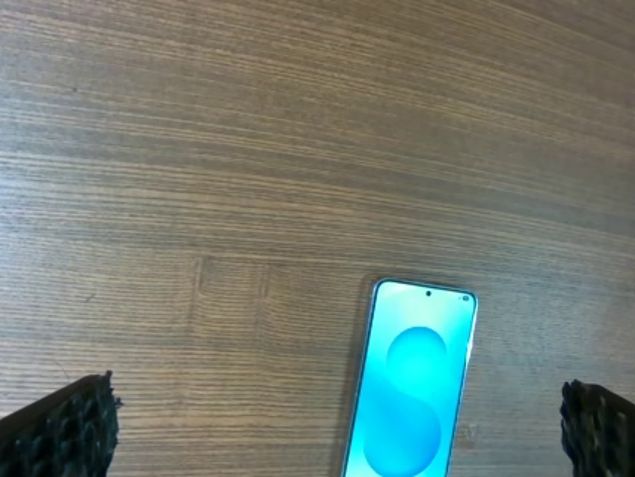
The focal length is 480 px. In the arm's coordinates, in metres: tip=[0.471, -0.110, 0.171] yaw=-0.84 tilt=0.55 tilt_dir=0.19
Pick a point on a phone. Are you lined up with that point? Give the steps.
Phone: at (423, 315)
Where the gripper would land: (248, 295)
Gap right in the image ≈ 0.105 m
Gap up in the image ≈ -0.013 m
Image right, in the arm's axes = (cos(yaw), sin(yaw)) = (cos(-0.84), sin(-0.84)) = (0.667, -0.745)
Image up, in the arm's axes = (-sin(yaw), cos(yaw)) = (0.745, 0.667)
Move = gap right × image right + gap up × image up = 0.105 × (0.667, -0.745) + (-0.013) × (0.745, 0.667) = (0.060, -0.087) m
Target = tip + move = (0.471, -0.110) + (0.060, -0.087) = (0.531, -0.197) m
Length of the move = √(0.060² + (-0.087)²) = 0.106 m
Lined up (within 0.02 m)? 0.106 ≥ 0.02, so no
